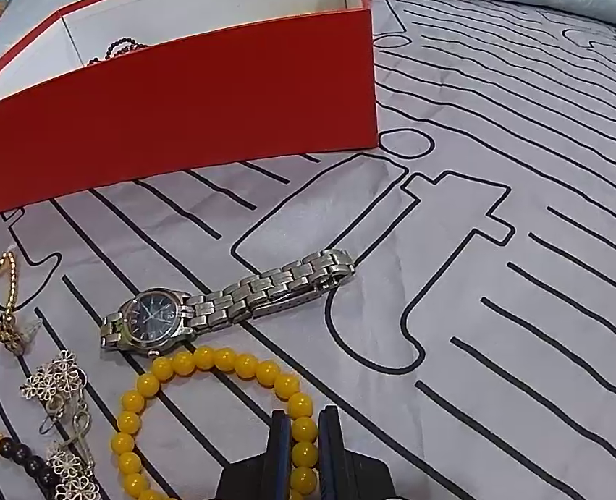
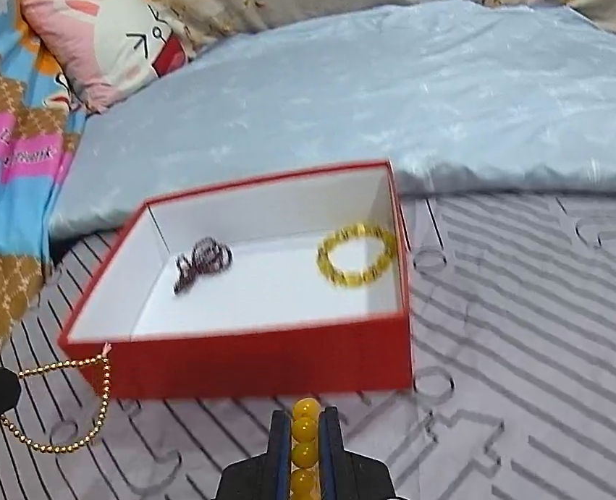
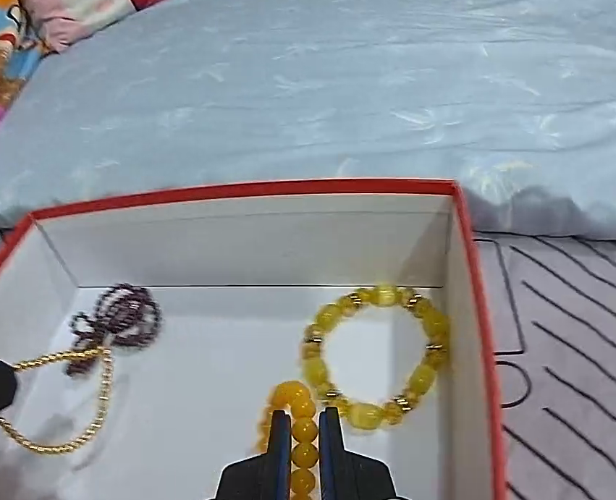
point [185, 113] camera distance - 34 centimetres
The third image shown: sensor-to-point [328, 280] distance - 23 centimetres
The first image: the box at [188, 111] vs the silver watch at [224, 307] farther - the box
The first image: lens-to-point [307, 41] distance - 16 centimetres
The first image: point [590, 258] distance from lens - 14 centimetres
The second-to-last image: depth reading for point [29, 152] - 61 centimetres
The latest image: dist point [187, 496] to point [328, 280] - 12 centimetres
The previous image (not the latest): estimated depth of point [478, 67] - 64 centimetres
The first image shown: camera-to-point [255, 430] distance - 12 centimetres
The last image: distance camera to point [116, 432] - 18 centimetres
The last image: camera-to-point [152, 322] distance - 22 centimetres
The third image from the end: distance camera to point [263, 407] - 13 centimetres
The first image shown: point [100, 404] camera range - 13 centimetres
